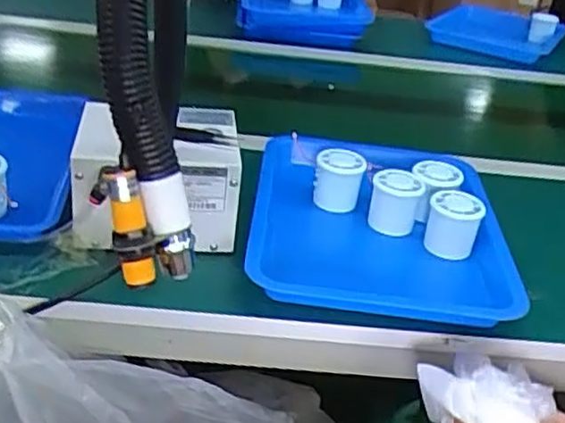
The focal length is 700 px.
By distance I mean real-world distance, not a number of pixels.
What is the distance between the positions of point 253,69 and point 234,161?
28.27 inches

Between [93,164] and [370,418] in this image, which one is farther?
[370,418]

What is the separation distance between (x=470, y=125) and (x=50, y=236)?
2.685ft

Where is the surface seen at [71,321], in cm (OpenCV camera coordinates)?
(-18.9, 9.9, 62.6)

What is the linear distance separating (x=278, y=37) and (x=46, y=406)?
0.877 metres

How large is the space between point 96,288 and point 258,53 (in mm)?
762

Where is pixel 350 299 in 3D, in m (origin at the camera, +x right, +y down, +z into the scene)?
(0.062, 0.079, 0.633)

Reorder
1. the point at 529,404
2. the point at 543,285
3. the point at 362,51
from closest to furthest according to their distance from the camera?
1. the point at 529,404
2. the point at 543,285
3. the point at 362,51

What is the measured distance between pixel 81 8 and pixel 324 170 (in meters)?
0.521

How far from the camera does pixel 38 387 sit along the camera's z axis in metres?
0.611

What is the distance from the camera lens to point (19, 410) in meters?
0.587

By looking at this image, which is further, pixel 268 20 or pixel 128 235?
pixel 268 20

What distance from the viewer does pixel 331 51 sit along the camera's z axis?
1262mm

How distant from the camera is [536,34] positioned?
1.486m

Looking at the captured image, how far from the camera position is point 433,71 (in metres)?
1.322

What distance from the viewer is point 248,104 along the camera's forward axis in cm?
119.8

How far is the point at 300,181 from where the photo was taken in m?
0.899

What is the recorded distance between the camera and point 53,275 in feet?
2.115

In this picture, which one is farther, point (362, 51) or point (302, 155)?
point (362, 51)

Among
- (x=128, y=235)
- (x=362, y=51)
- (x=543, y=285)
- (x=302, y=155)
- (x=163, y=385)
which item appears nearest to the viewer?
(x=128, y=235)

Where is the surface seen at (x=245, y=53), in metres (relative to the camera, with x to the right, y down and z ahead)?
(-0.068, -0.290, 1.283)

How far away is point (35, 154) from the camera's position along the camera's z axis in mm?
863

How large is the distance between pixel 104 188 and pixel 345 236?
0.304 metres
